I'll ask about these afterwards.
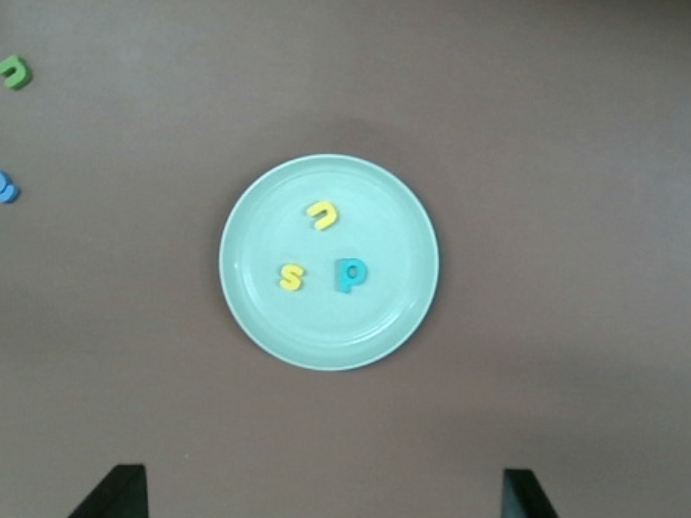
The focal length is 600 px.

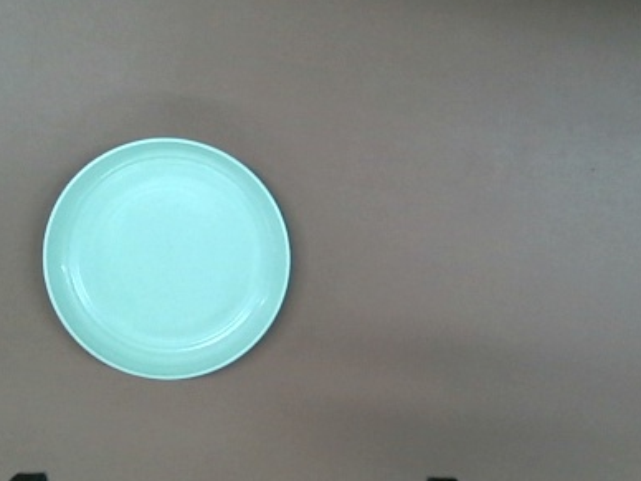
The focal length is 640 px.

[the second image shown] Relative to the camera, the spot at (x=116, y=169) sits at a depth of fifty-two centimetres.
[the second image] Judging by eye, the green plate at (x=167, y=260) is fifty-three centimetres from the camera.
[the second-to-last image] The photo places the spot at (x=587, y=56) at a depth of fifty-four centimetres.
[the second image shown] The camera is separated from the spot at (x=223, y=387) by fifty-six centimetres.
